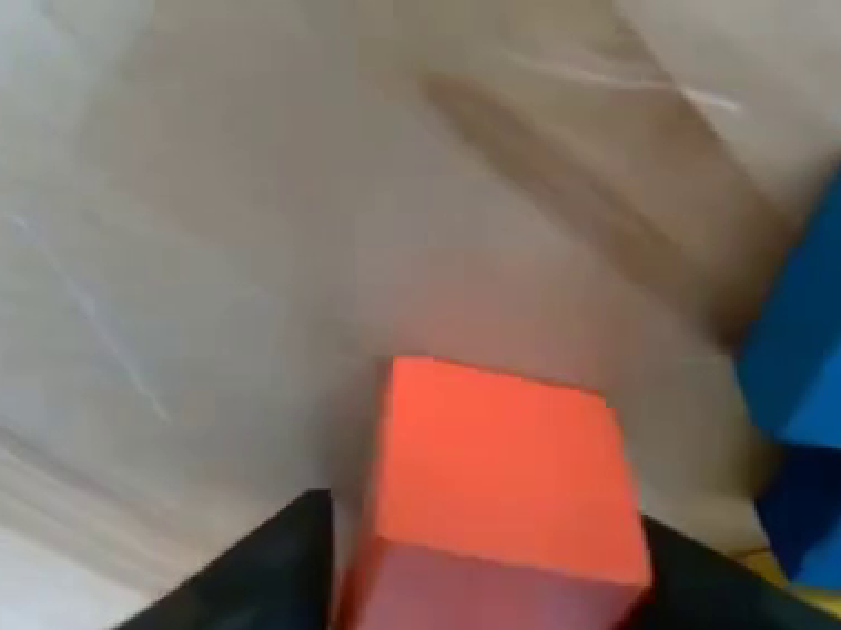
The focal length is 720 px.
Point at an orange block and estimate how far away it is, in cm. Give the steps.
Position in the image: (498, 577)
Edges: (358, 561), (621, 617)
Size in the image = √((621 − 358)² + (617 − 561)²) = 269 px
True size ≈ 3.0 cm
Depth = focal length × true size ÷ size in the image = 720 × 3.0 ÷ 269 = 8.0 cm
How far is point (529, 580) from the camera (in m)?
0.076
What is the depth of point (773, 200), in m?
0.080
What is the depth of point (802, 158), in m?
0.077
